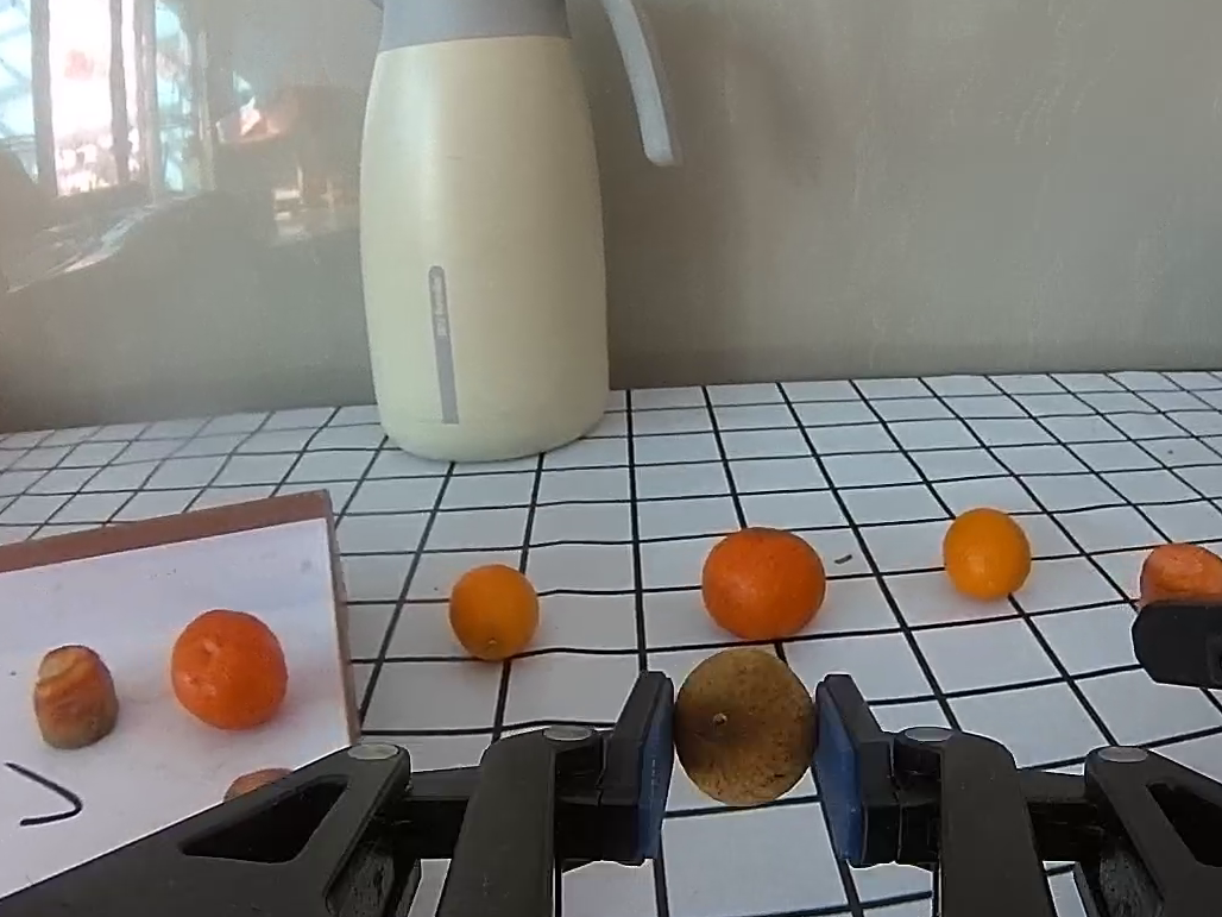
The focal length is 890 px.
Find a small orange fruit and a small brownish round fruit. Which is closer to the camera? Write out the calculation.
Small orange fruit: at (492, 602), depth ~ 29.1 cm
Small brownish round fruit: at (743, 709), depth ~ 14.0 cm
Compare the depths: 14.0 < 29.1
Closer: small brownish round fruit
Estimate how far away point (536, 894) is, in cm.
6.9
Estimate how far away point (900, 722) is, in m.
0.27
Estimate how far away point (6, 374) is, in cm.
52.0
